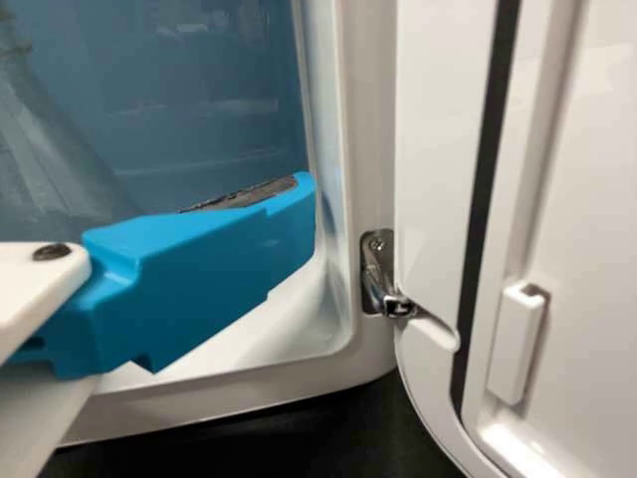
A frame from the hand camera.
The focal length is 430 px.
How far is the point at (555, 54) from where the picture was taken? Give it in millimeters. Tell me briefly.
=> In this image, the depth of the point at (555, 54) is roughly 70 millimeters.
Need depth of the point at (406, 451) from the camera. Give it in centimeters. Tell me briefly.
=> The point at (406, 451) has a depth from the camera of 13.1 centimeters.
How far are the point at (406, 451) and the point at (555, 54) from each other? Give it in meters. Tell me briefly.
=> Measured in 3D, the distance from the point at (406, 451) to the point at (555, 54) is 0.112 meters.
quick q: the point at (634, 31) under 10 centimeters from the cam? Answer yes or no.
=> Yes.
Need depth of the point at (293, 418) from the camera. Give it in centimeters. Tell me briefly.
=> Measured from the camera, the point at (293, 418) is 14.6 centimeters away.
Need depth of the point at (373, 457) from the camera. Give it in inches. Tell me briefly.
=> Seen from the camera, the point at (373, 457) lies at a depth of 5.1 inches.
